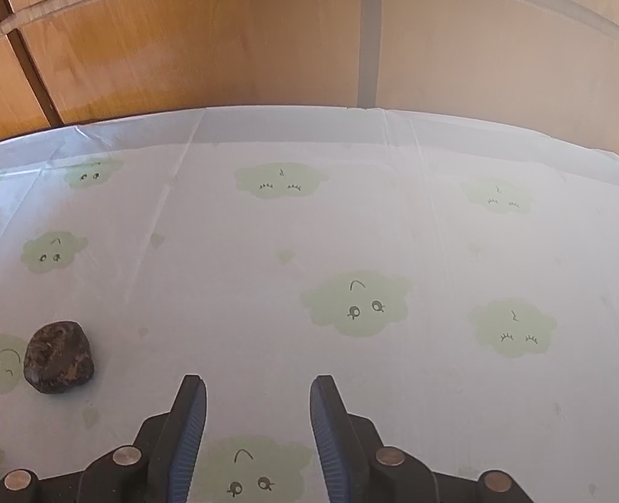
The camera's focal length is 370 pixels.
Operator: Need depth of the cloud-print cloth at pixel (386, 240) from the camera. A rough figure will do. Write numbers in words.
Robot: twenty-five centimetres
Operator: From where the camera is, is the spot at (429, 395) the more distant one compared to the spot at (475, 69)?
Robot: no
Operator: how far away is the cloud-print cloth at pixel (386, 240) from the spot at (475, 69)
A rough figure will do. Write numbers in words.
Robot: twenty-three centimetres
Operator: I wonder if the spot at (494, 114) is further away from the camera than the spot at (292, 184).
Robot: yes
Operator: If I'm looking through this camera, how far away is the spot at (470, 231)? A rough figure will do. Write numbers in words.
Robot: twenty-six centimetres
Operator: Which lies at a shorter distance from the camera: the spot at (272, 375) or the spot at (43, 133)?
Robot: the spot at (272, 375)
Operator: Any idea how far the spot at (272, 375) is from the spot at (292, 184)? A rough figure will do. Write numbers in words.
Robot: fifteen centimetres
